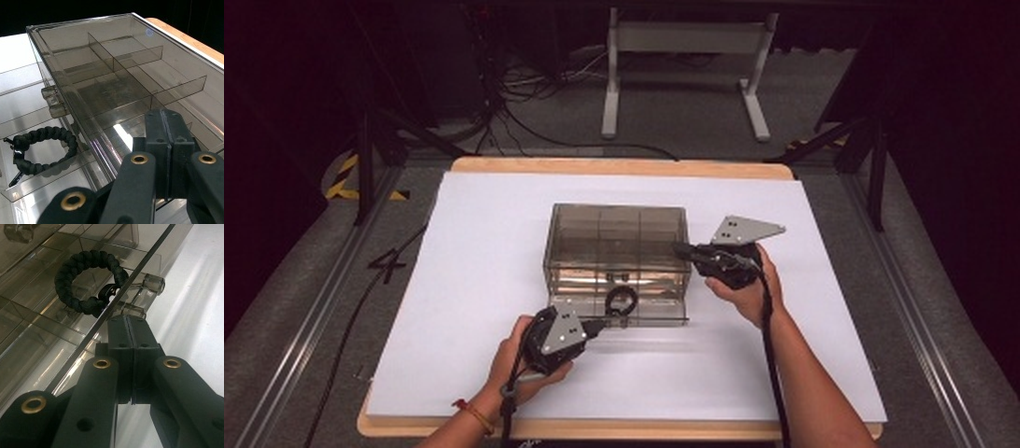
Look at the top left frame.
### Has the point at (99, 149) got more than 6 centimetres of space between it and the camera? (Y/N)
Y

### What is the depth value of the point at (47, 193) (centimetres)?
About 20.4 centimetres

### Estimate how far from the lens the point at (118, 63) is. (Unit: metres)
About 0.210 metres

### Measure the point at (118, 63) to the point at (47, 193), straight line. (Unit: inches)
About 5.7 inches

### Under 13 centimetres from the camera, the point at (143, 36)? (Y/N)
N

